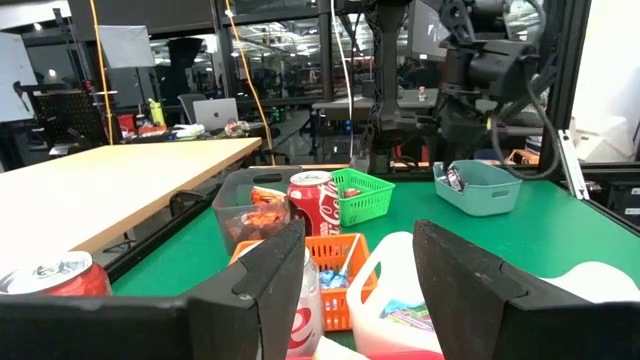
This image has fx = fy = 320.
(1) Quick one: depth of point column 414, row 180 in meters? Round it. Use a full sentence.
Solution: The distance from the camera to point column 414, row 180 is 0.74 m.
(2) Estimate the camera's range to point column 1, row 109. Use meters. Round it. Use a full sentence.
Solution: Along the camera's viewing axis, point column 1, row 109 is 2.73 m out.
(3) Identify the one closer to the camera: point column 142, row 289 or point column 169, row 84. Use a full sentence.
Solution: Of point column 142, row 289 and point column 169, row 84, nearest the camera position is point column 142, row 289.
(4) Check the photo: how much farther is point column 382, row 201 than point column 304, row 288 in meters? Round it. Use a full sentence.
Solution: The depth of point column 382, row 201 exceeds that of point column 304, row 288 by 0.33 m.
